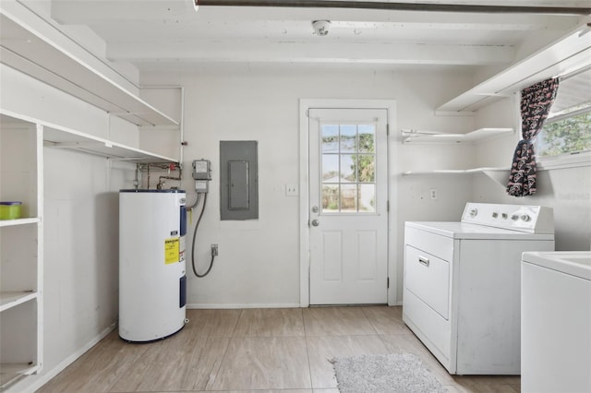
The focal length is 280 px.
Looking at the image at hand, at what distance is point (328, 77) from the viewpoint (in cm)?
285

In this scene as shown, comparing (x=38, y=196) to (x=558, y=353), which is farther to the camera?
(x=38, y=196)

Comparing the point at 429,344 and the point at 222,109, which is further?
the point at 222,109

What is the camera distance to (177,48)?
7.73 ft

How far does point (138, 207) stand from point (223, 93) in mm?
1427

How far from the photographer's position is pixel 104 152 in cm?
210

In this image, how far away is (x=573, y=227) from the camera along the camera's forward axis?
6.02ft

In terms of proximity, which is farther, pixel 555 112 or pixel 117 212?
pixel 117 212

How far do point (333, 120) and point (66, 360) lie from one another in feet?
9.55

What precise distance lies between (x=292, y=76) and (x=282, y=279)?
6.88 feet

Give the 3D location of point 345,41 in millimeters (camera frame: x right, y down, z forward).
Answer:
(435, -1337, 2381)

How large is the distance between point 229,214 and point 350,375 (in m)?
1.76

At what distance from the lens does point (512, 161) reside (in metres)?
2.21

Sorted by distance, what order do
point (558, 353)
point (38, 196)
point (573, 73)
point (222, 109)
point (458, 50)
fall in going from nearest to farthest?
point (558, 353), point (38, 196), point (573, 73), point (458, 50), point (222, 109)

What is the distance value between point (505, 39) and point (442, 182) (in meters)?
1.33

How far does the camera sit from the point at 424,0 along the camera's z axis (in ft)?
6.05

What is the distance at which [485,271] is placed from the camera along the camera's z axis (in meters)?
1.76

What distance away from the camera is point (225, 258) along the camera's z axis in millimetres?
2812

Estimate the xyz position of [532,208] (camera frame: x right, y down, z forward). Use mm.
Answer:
(1557, 82, 1811)

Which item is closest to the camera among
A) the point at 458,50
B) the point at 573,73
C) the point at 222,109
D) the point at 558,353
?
the point at 558,353

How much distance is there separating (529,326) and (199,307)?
8.54 ft

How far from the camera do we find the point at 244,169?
2.81 metres

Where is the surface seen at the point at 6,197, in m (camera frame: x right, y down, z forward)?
(-1.34, 0.01, 1.27)
